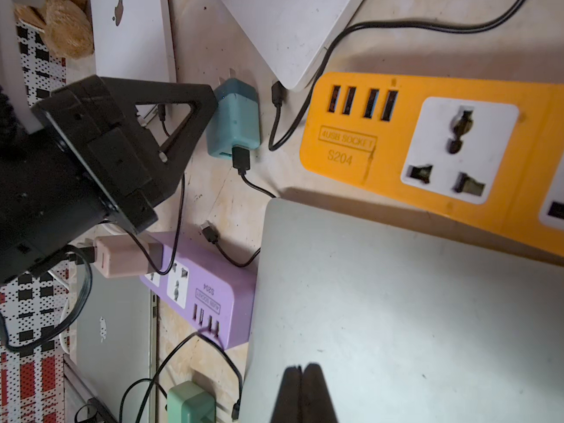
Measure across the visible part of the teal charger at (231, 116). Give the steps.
True size ≈ 4.8 cm
Edges: (230, 78), (233, 147)
Size in the image = sqrt((233 - 230)^2 + (147 - 78)^2) = 69 px
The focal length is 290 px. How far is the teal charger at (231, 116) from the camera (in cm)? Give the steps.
Depth = focal length * true size / size in the image = 290 * 4.8 / 69 = 20.2 cm
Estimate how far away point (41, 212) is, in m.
0.138
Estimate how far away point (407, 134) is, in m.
0.129
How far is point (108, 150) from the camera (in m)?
0.133
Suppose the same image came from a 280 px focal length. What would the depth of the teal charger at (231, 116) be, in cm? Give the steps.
Depth = focal length * true size / size in the image = 280 * 4.8 / 69 = 19.5 cm
